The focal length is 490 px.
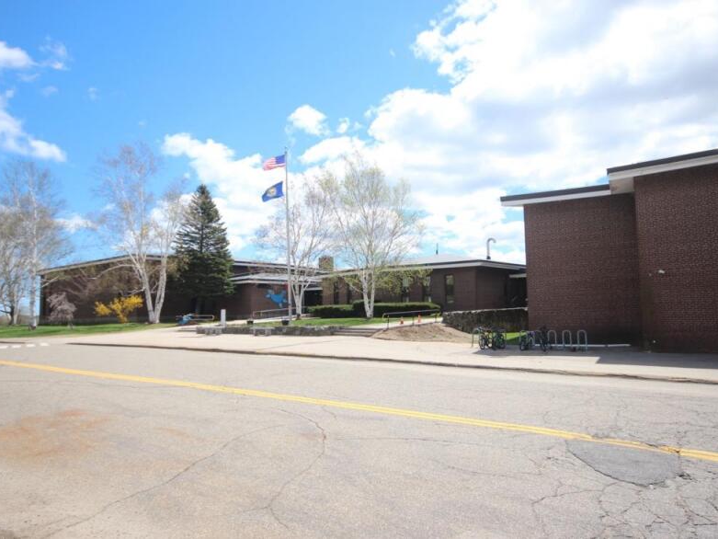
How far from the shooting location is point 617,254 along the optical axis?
1957 centimetres

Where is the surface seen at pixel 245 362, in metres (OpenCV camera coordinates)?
(-3.39, 2.80, 14.66)

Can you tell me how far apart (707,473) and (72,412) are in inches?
346

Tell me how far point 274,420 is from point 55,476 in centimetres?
274

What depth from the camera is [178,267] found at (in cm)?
4361

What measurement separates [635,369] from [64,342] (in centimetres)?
2680

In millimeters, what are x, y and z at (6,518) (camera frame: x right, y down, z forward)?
(-3040, 2149, 4257)

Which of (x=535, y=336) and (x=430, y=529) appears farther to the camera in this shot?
(x=535, y=336)

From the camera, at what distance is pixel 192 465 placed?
5323 mm

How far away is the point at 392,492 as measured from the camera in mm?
4382

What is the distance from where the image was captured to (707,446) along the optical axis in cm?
544

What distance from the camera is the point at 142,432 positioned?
672 cm

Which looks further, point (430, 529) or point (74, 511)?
point (74, 511)

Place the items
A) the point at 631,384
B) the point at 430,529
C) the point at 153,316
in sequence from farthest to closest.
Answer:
the point at 153,316 > the point at 631,384 > the point at 430,529

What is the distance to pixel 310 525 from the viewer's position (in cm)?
382

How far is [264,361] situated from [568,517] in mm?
12228

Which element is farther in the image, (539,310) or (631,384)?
(539,310)

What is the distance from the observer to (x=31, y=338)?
31405 mm

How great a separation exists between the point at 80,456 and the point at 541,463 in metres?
5.27

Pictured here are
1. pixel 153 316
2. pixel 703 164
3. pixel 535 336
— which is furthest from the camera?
pixel 153 316

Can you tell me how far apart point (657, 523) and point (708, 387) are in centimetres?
749

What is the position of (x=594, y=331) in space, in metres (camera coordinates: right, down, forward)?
(9.70, 2.56, 19.92)

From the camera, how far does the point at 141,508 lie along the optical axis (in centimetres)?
432
